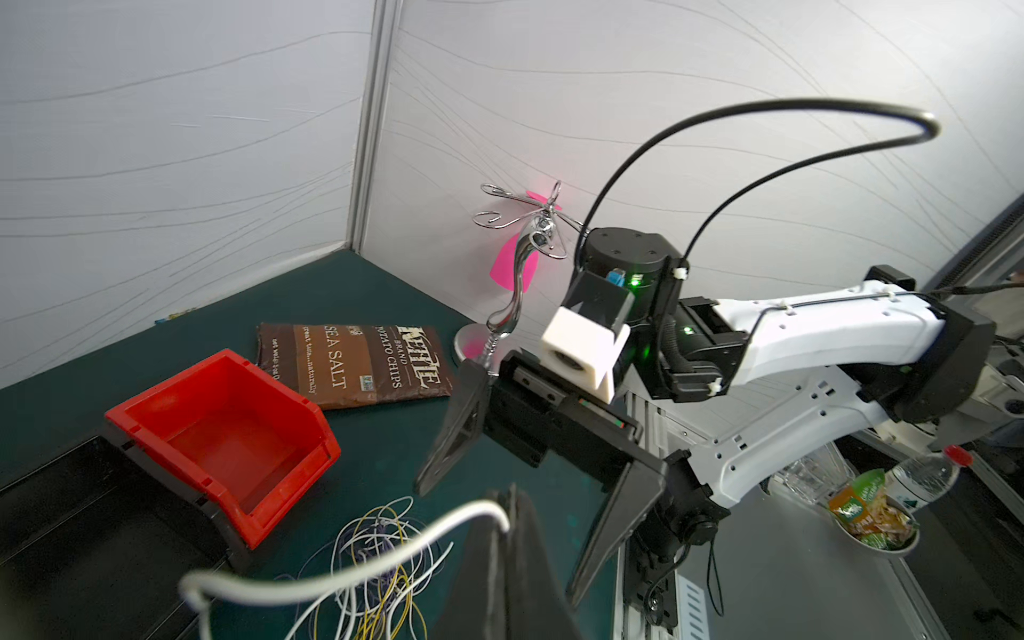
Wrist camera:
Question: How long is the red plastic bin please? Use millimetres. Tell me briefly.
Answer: 181 millimeters end to end.

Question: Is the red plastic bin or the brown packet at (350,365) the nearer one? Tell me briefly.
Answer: The red plastic bin is closer.

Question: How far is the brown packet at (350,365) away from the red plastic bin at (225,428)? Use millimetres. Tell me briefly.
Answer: Best guess: 161 millimeters.

